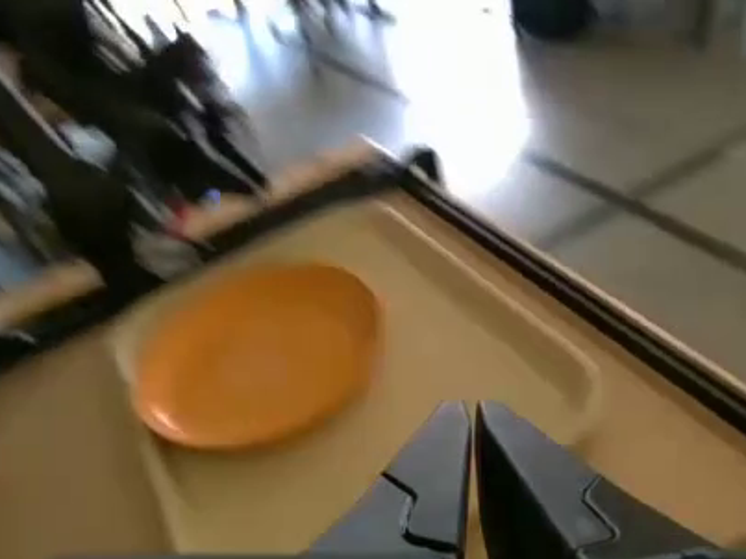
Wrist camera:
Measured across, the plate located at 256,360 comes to 23.7cm.
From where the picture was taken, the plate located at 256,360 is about 59.6cm away.
